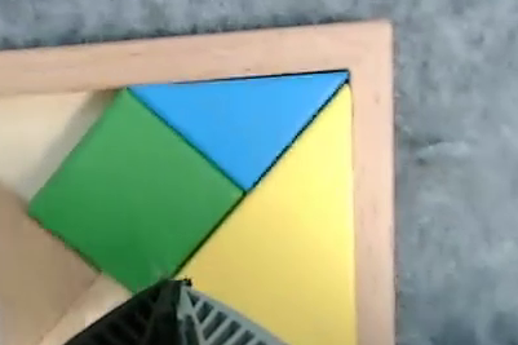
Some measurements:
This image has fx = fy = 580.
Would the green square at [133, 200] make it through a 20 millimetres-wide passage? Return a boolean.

false

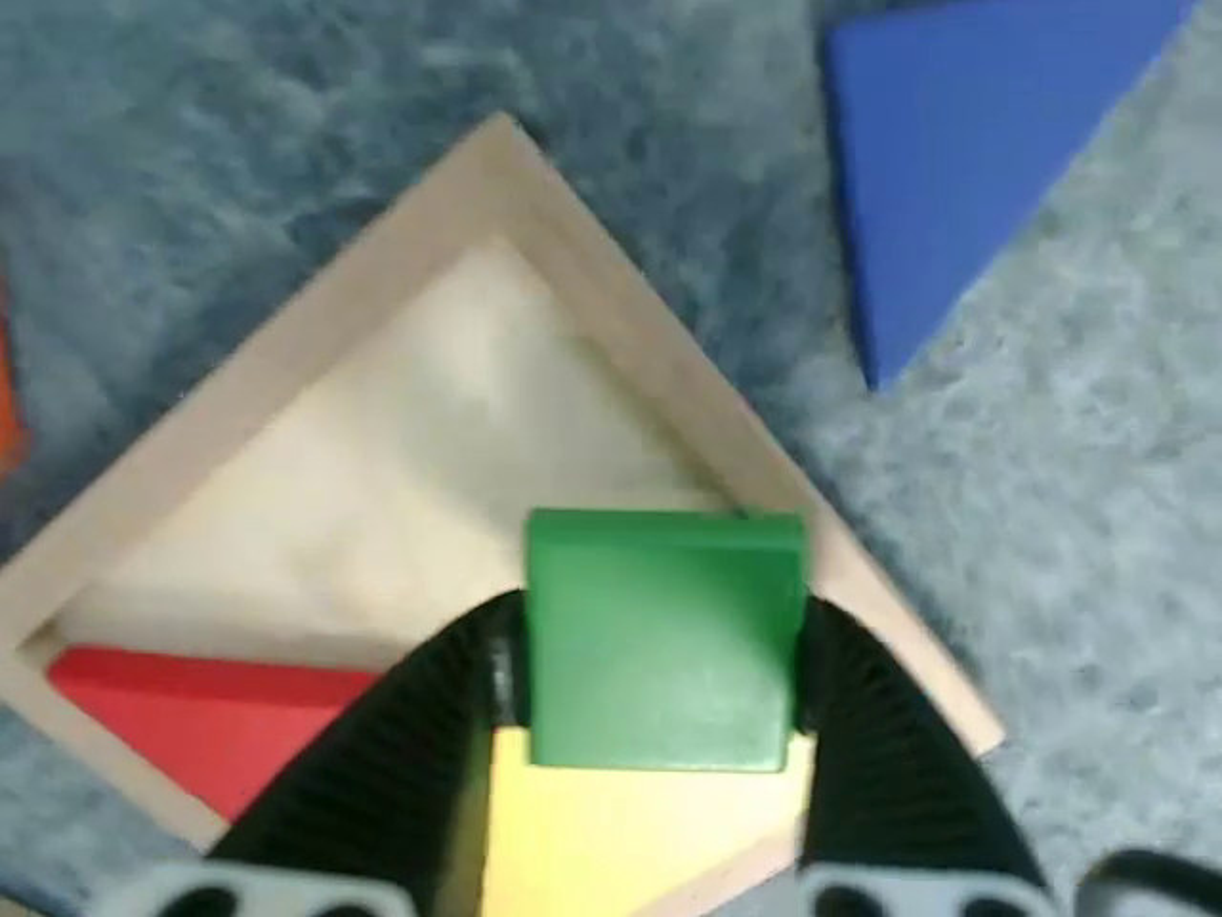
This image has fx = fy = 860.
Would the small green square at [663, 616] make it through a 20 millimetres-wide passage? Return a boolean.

false

